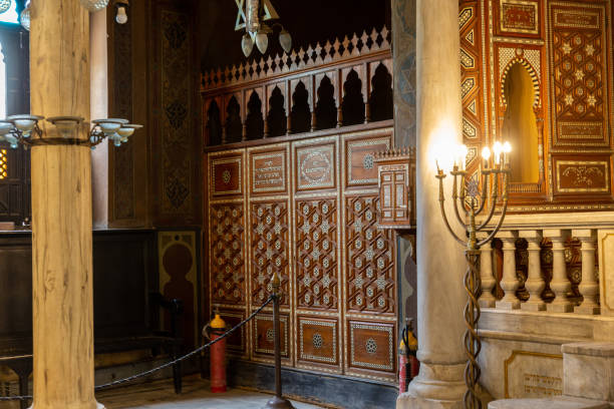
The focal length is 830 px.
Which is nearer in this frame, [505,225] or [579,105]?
[505,225]

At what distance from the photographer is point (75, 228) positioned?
4527 mm

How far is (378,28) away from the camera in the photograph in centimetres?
1035

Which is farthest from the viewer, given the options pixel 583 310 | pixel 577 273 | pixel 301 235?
pixel 301 235

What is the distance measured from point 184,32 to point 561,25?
14.6 feet

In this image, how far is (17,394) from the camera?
8.41 meters

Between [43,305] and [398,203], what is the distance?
3437 millimetres

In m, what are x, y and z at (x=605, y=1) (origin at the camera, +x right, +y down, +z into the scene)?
(2.78, -1.89, 7.77)

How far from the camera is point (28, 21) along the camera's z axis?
5047 millimetres

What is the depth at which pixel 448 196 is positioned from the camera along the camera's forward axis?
6297 mm

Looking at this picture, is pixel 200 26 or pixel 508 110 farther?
pixel 200 26

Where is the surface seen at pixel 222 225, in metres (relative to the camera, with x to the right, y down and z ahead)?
(-0.98, 0.24, 9.63)

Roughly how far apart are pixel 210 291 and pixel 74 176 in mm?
5314

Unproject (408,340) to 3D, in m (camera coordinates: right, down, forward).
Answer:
(0.86, 1.15, 7.03)

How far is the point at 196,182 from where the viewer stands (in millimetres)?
9836

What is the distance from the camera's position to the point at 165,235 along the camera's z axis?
9516 mm

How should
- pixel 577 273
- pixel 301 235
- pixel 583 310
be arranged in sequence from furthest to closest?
pixel 301 235 → pixel 577 273 → pixel 583 310

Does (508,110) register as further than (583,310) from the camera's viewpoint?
Yes

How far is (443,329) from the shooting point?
6.24 m

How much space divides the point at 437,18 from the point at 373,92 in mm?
3349

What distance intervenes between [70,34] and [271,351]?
203 inches

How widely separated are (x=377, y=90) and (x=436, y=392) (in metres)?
4.47

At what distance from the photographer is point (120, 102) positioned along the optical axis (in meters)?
9.27
